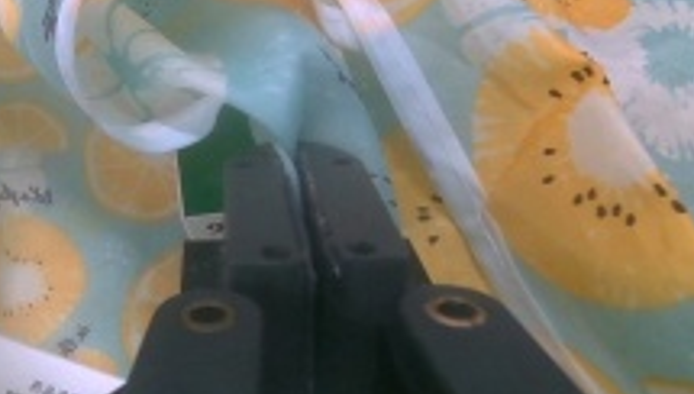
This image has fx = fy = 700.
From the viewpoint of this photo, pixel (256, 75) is 116 mm away.
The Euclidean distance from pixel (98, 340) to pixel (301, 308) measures 156 mm.
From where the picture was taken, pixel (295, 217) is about 90 mm away.
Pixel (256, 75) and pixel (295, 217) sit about 35 mm from each other.
